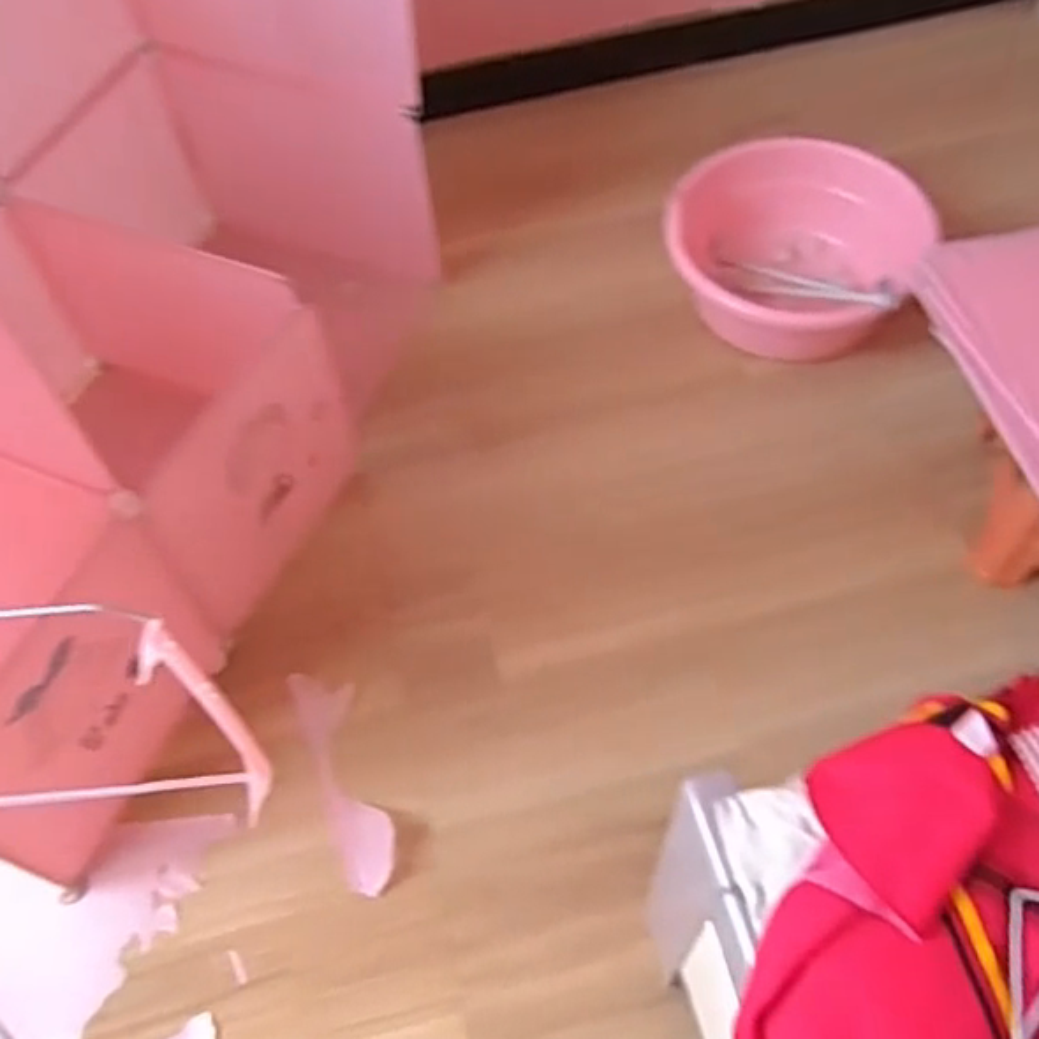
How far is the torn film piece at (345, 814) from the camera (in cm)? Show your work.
Opposite edges: (309, 676), (373, 897)
Actual size ≈ 28.9 cm
Size in the image = √((373 - 309)² + (897 - 676)²) = 230 px
Focal length ≈ 1020 px
Depth = focal length × actual size / size in the image = 1020 × 28.9 / 230 = 128.2 cm
